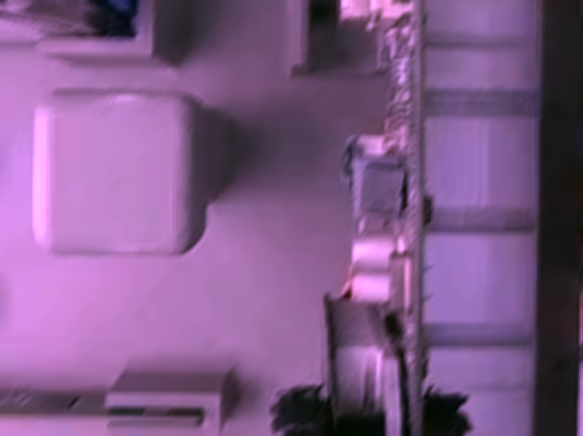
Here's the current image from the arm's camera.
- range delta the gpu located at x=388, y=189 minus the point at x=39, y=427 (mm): -154
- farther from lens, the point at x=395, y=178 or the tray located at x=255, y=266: tray located at x=255, y=266
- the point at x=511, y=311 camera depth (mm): 304
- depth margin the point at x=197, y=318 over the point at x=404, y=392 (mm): 160
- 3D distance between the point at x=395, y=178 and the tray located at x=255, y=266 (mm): 153
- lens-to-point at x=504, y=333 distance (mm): 305
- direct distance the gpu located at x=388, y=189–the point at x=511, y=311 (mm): 167
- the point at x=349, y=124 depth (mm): 294
